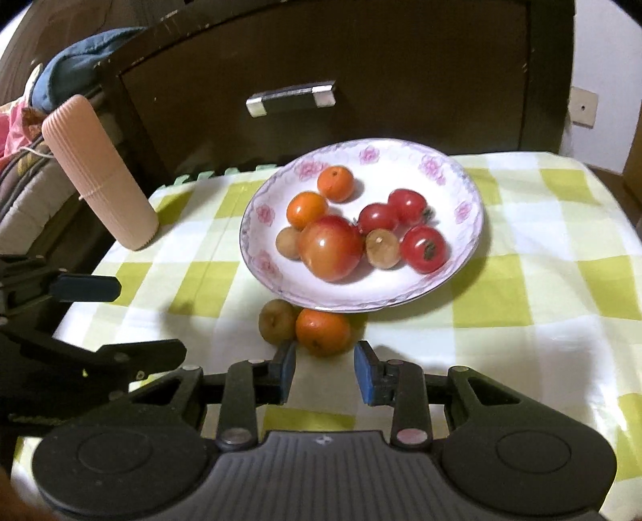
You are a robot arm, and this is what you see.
Assuming the lens faces south, is the ribbed pink cylinder at (100,172) east or west of the metal handle?
=> east
After turning the printed photo 360 degrees, which side of the ribbed pink cylinder at (100,172) is the metal handle on, left or right?
=> right
Would a line sliding down from the top of the photo reach the metal handle before the brown fruit at (278,321)?
=> yes
